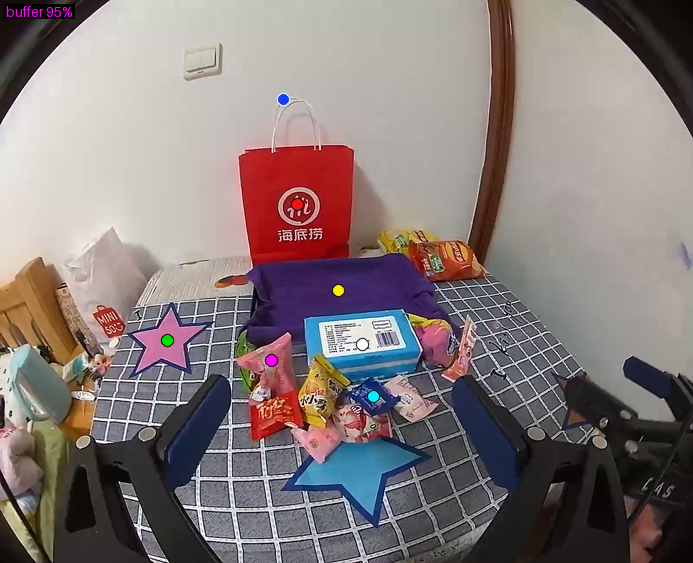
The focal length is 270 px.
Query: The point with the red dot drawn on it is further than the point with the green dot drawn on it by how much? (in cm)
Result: approx. 10.3 centimetres
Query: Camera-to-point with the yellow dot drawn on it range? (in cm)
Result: approx. 54.6 centimetres
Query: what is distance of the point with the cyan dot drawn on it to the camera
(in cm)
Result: approx. 32.6 centimetres
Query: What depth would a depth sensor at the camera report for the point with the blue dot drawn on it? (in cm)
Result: approx. 46.2 centimetres
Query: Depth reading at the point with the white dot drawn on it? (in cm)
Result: approx. 35.8 centimetres
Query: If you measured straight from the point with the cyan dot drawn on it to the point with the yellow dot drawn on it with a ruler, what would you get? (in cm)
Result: approx. 26.7 centimetres
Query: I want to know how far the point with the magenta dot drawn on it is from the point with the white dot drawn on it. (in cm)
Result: approx. 12.3 centimetres
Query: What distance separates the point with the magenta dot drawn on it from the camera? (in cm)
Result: approx. 32.4 centimetres
